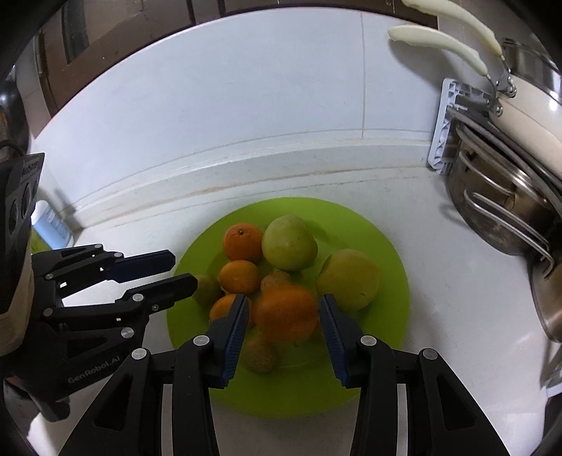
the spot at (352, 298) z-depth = 147mm
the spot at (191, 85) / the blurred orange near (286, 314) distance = 282mm
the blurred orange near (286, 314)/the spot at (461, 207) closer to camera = The blurred orange near (286, 314)
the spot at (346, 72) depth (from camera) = 209mm
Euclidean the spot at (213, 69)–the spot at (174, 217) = 217mm
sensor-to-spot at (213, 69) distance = 194mm
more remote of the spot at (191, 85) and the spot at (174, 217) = The spot at (174, 217)
